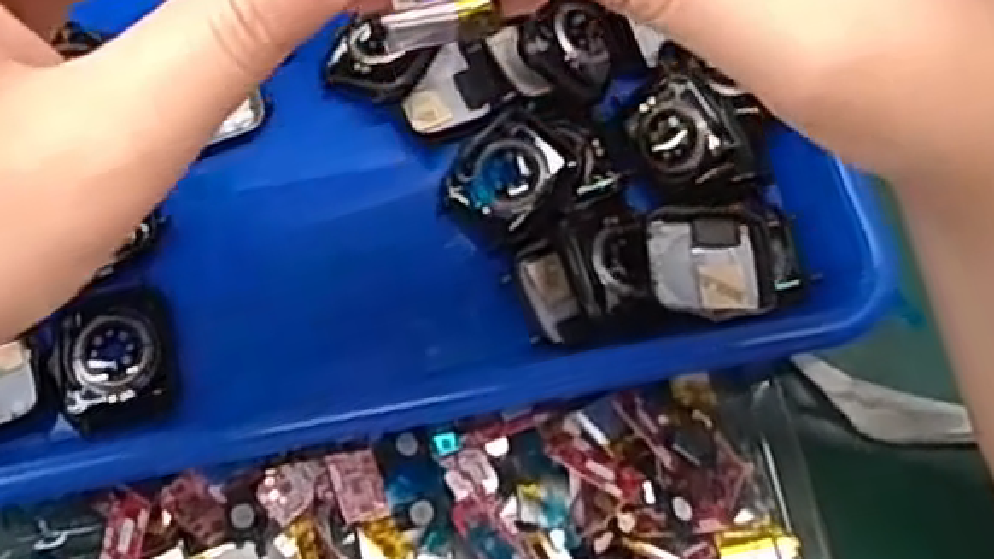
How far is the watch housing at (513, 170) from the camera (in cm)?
38.1
